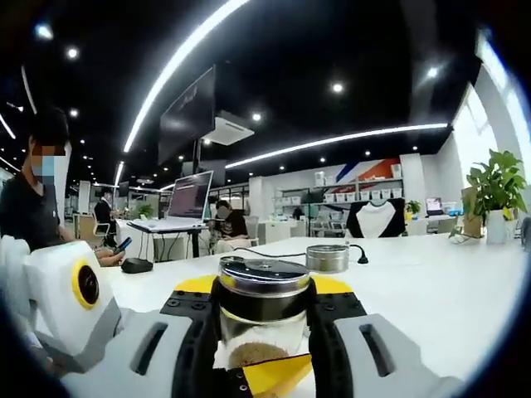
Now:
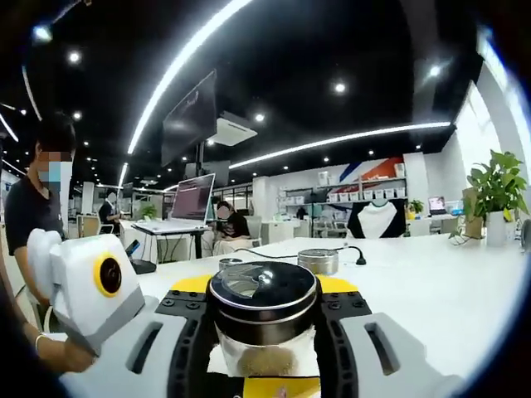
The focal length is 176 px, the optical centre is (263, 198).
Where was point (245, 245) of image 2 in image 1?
[243, 245]
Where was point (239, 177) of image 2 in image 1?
[235, 176]
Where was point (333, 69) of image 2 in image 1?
[331, 69]
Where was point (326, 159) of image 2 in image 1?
[322, 159]
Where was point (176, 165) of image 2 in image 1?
[172, 164]
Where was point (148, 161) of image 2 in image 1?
[144, 160]
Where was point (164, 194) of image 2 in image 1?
[160, 193]
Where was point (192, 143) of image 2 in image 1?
[190, 141]
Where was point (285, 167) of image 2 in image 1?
[282, 168]
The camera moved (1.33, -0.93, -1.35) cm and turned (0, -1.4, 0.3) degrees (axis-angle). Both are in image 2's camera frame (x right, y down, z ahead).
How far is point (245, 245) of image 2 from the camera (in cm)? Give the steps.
Same point in image 1: (243, 245)
Lens distortion: small
With the camera's turn undone = (243, 245) rotated by (0, 1.4, -0.3) degrees = (248, 245)
Disparity in x = 248 - 245 = 3 px, too small to triangulate
Depth by eye: about 217.4 cm
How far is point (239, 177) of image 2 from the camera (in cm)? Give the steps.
Same point in image 1: (235, 176)
Lens distortion: small
With the camera's turn undone = (235, 176) rotated by (0, 1.4, -0.3) degrees = (239, 176)
Disparity in y = 176 - 177 = -1 px, too small to triangulate
Depth by eye: about 617.9 cm
